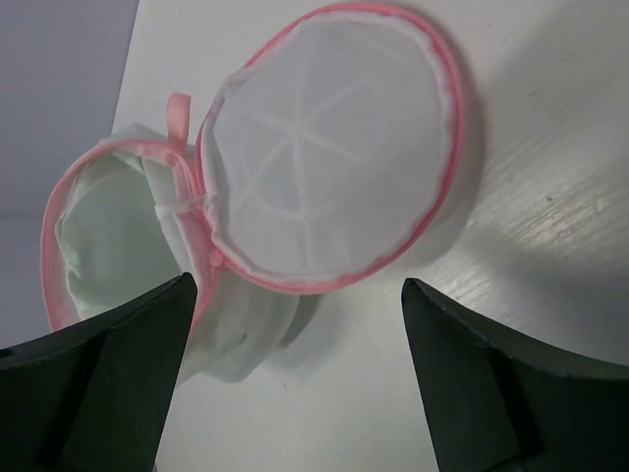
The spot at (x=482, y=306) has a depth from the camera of 0.170 metres.
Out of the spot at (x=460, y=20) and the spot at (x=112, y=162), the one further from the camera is the spot at (x=112, y=162).
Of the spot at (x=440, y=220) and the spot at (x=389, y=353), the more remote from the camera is the spot at (x=389, y=353).
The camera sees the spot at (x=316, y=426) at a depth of 0.265 metres.
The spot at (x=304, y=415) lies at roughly 0.275 metres from the camera.
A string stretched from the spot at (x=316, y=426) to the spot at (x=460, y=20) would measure 0.255 metres.
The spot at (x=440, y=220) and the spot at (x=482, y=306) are 0.043 metres apart.
